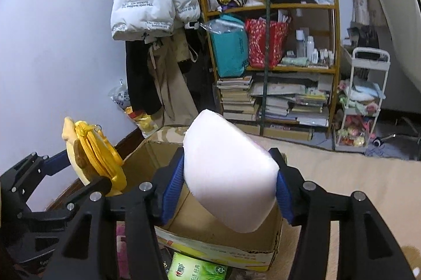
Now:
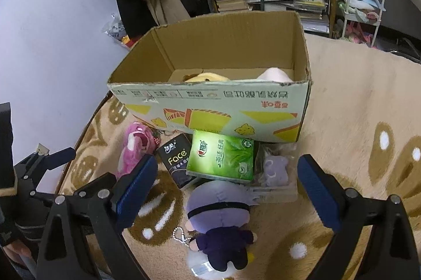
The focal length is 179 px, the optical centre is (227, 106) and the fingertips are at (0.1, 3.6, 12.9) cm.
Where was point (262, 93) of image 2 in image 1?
[232, 253]
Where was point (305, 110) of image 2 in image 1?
[272, 260]
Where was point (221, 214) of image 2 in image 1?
out of view
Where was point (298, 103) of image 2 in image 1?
[265, 259]
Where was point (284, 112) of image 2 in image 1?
[253, 261]
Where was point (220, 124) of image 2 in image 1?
[197, 254]
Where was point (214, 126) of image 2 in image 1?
[193, 253]
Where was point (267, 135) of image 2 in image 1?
[240, 266]
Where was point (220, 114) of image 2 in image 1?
[198, 251]
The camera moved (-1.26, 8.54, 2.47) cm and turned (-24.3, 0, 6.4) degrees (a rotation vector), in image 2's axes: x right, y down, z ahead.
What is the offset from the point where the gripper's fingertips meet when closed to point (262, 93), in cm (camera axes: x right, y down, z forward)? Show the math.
In image 1: (232, 253)
Lens distortion: too large to triangulate
Depth by eye ≈ 14.9 cm
Right of the camera = (x − centre x) × depth / focal length = (262 − 227) × 14.9 / 179 = 2.9 cm
Down from the camera = (y − centre y) × depth / focal length = (93 − 106) × 14.9 / 179 = -1.1 cm
Offset = (right, down, depth) − fingertips = (2.9, -1.1, 14.9) − (0.1, 3.6, 12.9) = (2.8, -4.7, 2.0) cm
Is that point where the fingertips would close? no
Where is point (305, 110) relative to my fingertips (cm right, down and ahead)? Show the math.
In image 1: (272, 260)
Lens distortion: too large to triangulate
Depth by eye ≈ 15.9 cm
Right of the camera ≈ 7.4 cm
Down from the camera ≈ 0.4 cm
Offset = (right, down, depth) − fingertips = (7.4, 0.4, 15.9) − (0.1, 3.6, 12.9) = (7.3, -3.2, 3.0) cm
Is that point where the fingertips would close? no
